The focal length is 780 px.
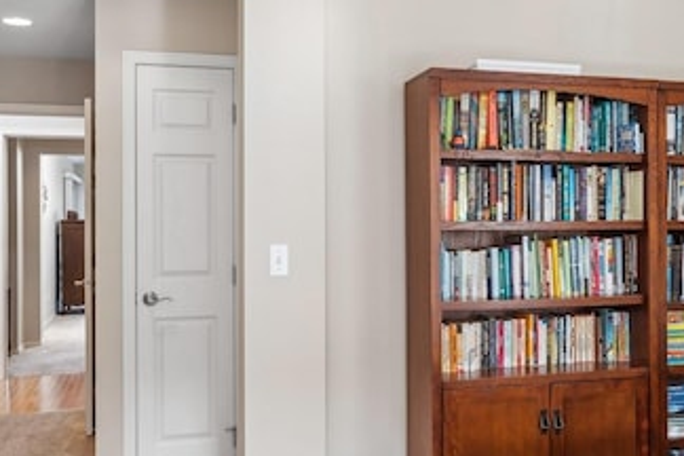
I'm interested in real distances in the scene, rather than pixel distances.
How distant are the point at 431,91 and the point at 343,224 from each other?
0.60 m

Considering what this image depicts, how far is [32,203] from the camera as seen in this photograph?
867cm

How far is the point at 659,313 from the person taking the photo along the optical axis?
286cm

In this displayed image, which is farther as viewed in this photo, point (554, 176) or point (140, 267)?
point (140, 267)

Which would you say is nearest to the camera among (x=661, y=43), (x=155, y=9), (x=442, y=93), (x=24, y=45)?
(x=442, y=93)

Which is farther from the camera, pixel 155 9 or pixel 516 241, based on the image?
pixel 155 9

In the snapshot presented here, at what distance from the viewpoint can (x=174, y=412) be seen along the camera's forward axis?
12.6ft

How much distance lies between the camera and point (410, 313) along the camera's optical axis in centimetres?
288

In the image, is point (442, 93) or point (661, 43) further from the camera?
point (661, 43)

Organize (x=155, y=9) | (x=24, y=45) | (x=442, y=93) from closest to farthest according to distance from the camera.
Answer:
(x=442, y=93) → (x=155, y=9) → (x=24, y=45)

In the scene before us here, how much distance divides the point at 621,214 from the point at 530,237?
37cm

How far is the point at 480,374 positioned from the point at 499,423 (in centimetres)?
18

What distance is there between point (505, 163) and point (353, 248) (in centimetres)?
65

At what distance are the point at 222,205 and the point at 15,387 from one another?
3.42 metres

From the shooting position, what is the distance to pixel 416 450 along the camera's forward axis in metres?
2.82

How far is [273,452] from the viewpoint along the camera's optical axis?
272 centimetres

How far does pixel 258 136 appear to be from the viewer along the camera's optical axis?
2713mm

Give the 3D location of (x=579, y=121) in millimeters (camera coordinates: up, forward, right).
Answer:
(402, 2886, 898)

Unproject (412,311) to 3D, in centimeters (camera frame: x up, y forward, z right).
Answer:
(-31, 285, 26)

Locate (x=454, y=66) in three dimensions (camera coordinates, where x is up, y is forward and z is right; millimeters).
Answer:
(627, 3001, 441)

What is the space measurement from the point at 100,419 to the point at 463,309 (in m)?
1.97

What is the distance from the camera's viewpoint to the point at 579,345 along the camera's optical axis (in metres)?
2.93

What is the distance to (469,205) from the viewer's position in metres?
2.81
